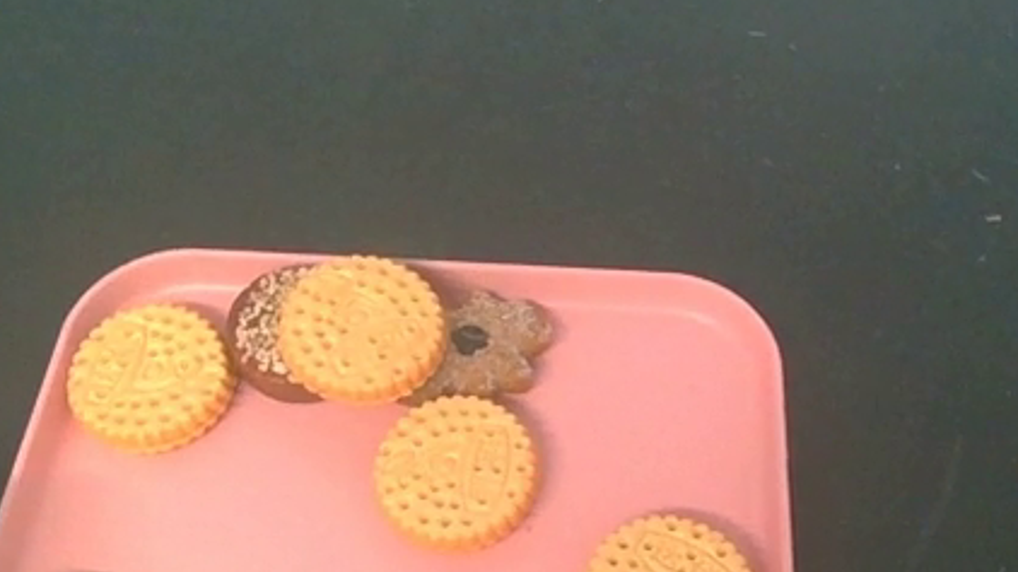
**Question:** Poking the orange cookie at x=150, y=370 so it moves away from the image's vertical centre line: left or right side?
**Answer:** right

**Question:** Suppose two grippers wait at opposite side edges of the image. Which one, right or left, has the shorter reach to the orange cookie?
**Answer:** left

